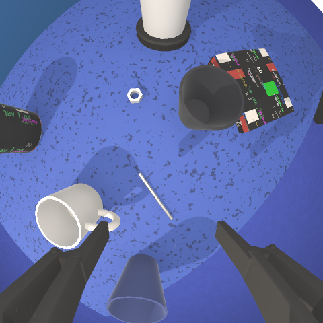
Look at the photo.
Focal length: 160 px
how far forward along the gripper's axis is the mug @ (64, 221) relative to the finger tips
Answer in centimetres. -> roughly 7.2 centimetres
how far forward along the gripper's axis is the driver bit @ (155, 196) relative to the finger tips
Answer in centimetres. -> roughly 9.3 centimetres
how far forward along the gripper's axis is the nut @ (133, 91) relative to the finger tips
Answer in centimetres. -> roughly 9.3 centimetres
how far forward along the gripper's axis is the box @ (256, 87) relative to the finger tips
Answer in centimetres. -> roughly 6.6 centimetres
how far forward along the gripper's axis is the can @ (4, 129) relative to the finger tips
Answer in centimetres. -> roughly 1.6 centimetres
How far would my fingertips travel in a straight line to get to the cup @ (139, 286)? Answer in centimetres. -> roughly 9.6 centimetres
